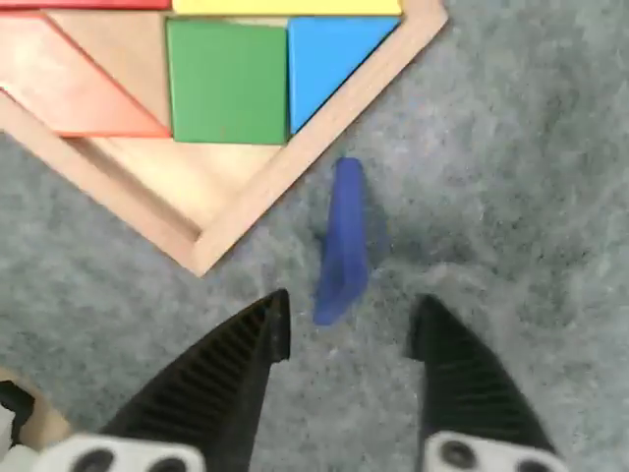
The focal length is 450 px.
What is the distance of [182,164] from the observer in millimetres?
153

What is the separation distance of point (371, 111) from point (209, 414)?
114 millimetres

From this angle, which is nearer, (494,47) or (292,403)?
(494,47)

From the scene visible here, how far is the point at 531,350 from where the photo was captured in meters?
0.20

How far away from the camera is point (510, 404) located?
0.09 m

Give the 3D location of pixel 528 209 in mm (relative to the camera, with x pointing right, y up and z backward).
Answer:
(86, 8, -176)

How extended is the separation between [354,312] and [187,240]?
7.3cm

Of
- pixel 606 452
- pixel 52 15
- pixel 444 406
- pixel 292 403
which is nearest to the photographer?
pixel 444 406

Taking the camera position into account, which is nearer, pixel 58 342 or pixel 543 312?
pixel 58 342

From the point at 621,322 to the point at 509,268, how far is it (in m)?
0.07

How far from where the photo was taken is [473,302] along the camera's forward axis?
18.8 centimetres

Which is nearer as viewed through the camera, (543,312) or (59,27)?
(59,27)

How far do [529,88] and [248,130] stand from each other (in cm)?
10.2

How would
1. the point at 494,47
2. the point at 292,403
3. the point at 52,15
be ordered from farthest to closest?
the point at 292,403, the point at 494,47, the point at 52,15

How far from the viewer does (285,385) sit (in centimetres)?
18.8

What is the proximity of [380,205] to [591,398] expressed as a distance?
0.15m

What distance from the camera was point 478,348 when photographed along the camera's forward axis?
0.10m

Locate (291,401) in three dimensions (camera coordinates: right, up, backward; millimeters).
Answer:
(-8, -73, -190)

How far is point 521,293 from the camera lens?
0.19 metres

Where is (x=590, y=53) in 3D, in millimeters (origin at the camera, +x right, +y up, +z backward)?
(100, 63, -159)

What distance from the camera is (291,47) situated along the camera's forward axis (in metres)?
0.14

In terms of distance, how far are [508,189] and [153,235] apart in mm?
133

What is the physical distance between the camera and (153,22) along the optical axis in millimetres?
134
